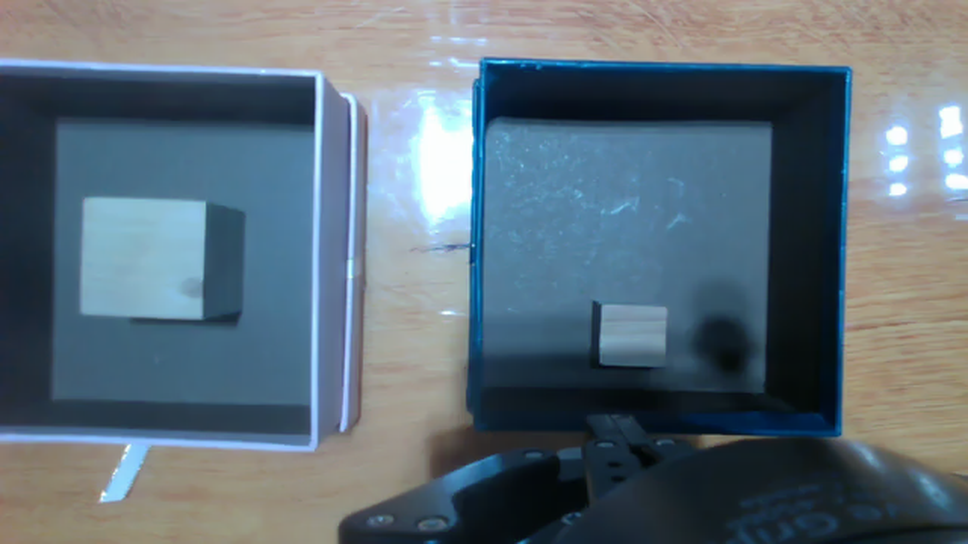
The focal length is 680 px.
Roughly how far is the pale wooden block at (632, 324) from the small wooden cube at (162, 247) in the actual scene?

7.8 inches

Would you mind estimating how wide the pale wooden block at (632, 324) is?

1.1 inches

